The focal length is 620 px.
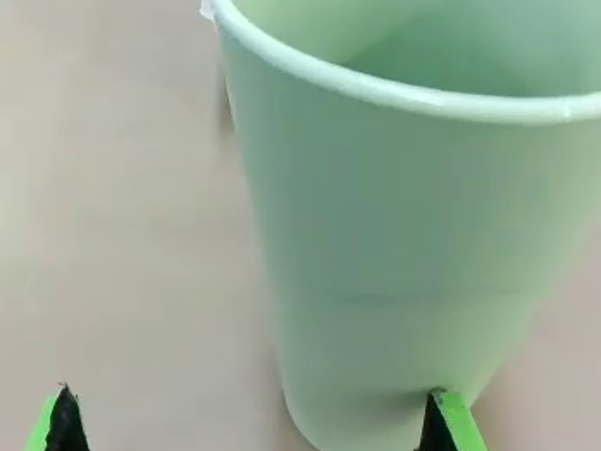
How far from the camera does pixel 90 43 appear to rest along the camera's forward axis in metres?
0.381

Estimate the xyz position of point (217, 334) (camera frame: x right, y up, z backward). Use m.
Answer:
(-0.032, -0.042, -0.238)

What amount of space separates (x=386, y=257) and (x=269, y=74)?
0.038 metres

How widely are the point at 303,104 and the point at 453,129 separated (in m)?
0.022

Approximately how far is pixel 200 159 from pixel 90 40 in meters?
0.148

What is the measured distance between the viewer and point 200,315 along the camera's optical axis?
0.798 ft

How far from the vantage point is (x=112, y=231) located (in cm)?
27.3

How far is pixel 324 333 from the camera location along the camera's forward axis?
0.456 ft

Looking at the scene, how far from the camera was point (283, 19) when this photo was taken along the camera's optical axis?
13.5 cm

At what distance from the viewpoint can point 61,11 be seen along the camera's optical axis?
0.415 metres

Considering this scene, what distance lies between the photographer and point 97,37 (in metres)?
0.387

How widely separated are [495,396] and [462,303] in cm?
12.1

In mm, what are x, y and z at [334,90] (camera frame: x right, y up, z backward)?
(5, 18, -84)

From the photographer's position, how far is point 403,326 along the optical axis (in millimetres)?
125

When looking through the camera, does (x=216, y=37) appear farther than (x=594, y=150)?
Yes

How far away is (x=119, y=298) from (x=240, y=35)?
17.8 cm

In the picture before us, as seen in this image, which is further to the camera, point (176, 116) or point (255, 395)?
point (176, 116)

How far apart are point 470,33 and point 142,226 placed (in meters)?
0.176

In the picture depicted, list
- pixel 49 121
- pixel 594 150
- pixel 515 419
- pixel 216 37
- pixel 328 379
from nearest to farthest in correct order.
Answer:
pixel 594 150
pixel 328 379
pixel 515 419
pixel 49 121
pixel 216 37

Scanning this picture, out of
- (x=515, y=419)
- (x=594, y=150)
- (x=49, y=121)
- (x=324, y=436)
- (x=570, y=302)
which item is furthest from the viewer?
(x=49, y=121)

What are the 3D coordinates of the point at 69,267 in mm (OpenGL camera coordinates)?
(-100, -19, -259)

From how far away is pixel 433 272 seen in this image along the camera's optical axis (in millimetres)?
108

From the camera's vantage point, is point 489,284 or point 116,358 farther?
point 116,358
